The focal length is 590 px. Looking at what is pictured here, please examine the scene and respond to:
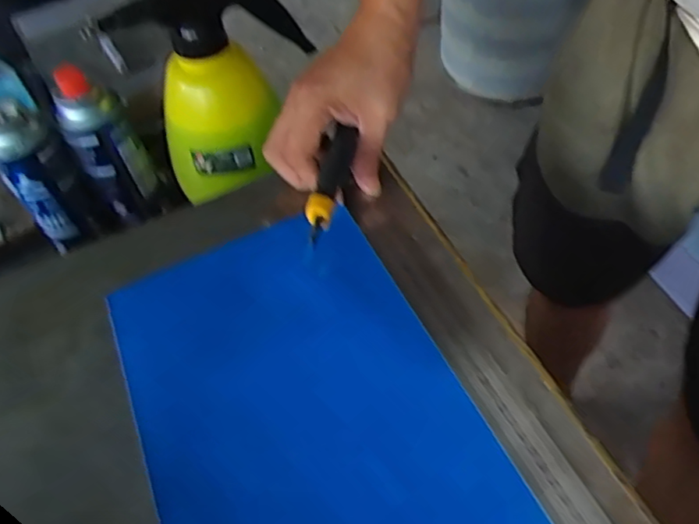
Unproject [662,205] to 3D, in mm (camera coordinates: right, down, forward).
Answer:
(276, -50, 504)

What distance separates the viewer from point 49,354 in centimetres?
39.7

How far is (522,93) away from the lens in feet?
5.138

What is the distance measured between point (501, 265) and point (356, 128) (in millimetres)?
836

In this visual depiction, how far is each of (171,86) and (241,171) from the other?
0.334 feet

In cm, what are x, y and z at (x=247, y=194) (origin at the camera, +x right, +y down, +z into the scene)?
(-8.1, -5.4, 47.3)

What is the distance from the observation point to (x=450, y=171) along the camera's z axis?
1.428 metres

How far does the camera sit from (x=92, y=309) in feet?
1.384

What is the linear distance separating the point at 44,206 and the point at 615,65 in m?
0.546

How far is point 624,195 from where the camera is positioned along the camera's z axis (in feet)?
1.707

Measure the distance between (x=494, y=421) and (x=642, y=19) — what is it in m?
0.314

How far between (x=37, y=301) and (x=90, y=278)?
0.038 meters

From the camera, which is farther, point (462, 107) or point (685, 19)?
point (462, 107)

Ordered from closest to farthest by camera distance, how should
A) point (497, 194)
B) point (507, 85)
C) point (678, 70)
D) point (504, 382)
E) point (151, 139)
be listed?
point (504, 382)
point (678, 70)
point (151, 139)
point (497, 194)
point (507, 85)

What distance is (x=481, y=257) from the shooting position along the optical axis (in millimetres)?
1225

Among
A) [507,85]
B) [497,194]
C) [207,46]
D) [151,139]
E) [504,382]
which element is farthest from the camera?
[507,85]

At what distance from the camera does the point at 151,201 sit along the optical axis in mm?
668

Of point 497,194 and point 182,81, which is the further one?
point 497,194

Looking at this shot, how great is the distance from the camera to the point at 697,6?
1.108 ft

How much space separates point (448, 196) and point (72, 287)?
1082 mm

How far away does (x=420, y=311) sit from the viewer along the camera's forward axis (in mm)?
386

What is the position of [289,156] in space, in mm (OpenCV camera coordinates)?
(-44, -78, 437)
